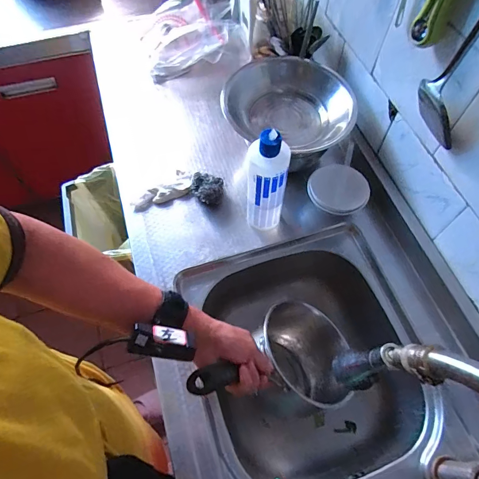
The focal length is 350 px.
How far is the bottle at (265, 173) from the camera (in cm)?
58.1
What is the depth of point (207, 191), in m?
0.664
